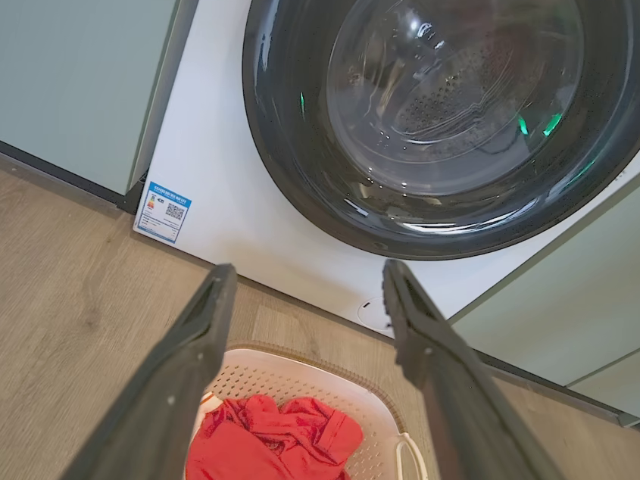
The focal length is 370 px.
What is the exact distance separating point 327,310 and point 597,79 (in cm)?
55.9

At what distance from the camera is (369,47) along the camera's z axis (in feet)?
1.412

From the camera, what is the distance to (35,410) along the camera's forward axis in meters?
0.438

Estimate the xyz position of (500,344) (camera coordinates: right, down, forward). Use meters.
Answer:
(0.391, 0.226, 0.811)

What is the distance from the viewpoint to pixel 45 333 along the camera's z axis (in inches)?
19.67

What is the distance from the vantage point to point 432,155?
0.518m

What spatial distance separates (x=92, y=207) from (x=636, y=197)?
2.937ft

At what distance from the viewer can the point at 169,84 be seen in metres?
0.471

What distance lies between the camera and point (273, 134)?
46.7cm

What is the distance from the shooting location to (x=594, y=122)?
1.419ft

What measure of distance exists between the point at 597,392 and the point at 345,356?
0.715m

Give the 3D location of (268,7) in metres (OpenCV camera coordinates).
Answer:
(-0.053, -0.240, 0.371)

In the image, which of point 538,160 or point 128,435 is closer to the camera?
point 128,435

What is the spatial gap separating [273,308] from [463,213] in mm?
389

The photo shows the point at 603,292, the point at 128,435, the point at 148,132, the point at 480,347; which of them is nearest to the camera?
the point at 128,435

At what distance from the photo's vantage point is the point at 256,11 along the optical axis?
37.7cm

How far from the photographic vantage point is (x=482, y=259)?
62.1cm

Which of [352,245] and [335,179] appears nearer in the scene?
[335,179]

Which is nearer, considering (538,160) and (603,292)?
(538,160)

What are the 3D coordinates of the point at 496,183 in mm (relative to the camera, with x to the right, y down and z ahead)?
(244, -78, 510)

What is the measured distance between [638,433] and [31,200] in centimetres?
166.3

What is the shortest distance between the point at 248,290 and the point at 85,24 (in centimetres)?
48.2

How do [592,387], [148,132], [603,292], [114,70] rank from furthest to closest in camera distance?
[592,387]
[603,292]
[148,132]
[114,70]
